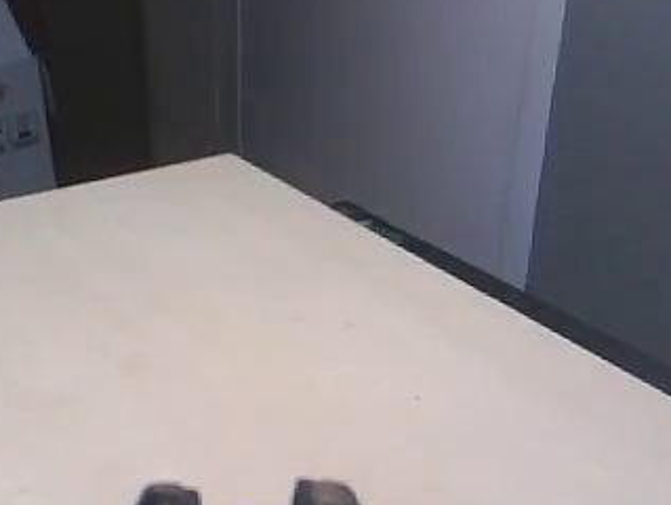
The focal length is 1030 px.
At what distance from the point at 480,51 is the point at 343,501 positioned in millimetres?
1003

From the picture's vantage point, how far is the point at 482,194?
1.122 m

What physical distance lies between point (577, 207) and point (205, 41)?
0.767 meters

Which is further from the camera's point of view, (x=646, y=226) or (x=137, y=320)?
(x=646, y=226)

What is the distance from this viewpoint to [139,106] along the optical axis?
1741 mm

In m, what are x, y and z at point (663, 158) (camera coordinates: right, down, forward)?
(0.276, -0.079, 0.910)

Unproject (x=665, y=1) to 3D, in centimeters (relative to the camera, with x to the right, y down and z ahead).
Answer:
(26.4, -20.2, 87.3)

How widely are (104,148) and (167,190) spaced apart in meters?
0.983

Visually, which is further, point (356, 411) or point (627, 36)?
point (627, 36)

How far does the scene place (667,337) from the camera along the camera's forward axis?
95.4 cm

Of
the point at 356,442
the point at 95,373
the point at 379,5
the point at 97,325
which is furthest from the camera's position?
the point at 379,5

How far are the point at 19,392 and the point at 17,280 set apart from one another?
129 millimetres

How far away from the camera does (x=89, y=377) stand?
53.5cm

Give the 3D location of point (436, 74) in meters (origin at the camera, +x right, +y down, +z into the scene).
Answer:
(0.108, -0.192, 1.143)

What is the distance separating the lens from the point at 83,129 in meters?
1.676

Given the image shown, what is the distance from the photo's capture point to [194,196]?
2.511 feet

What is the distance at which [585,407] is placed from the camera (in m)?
0.537

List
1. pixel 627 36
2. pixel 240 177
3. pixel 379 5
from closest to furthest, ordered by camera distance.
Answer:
pixel 240 177, pixel 627 36, pixel 379 5

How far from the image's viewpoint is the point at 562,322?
102.1cm

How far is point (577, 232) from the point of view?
1012 millimetres

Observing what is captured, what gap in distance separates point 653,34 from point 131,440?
1.972ft

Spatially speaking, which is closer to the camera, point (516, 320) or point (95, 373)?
point (95, 373)
